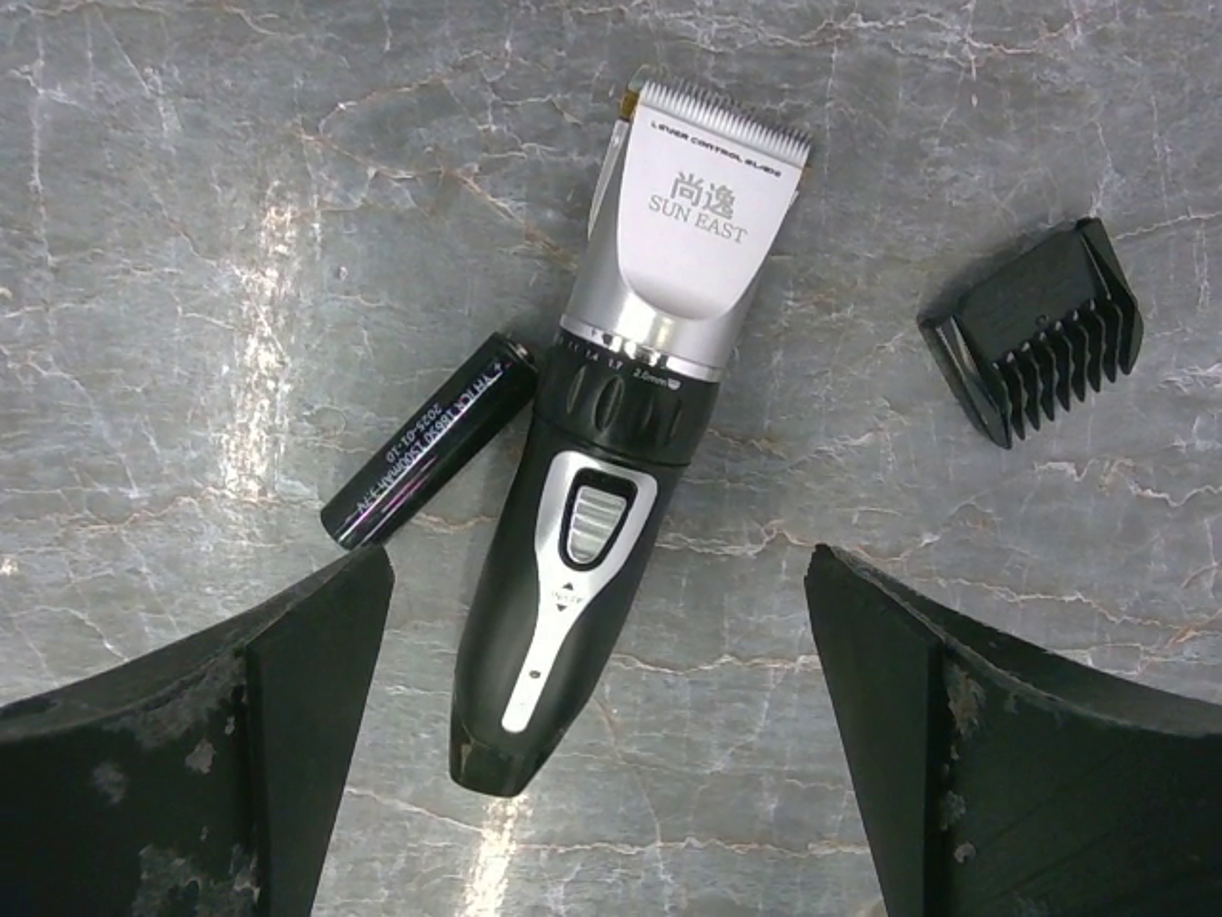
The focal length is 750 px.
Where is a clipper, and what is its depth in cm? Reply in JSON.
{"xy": [697, 182], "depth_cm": 15.7}
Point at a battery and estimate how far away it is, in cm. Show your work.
Location: (485, 392)
Edge pixels: (337, 541), (528, 349)
Size in the image = √((528 - 337)² + (541 - 349)²) = 271 px
Actual size ≈ 6.7 cm
Depth = focal length · actual size / size in the image = 750 · 6.7 / 271 = 18.5 cm
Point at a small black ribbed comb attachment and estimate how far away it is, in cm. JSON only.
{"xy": [1051, 329], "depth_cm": 19.3}
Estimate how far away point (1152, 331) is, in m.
0.205
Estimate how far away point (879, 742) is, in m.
0.113
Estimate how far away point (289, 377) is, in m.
0.191
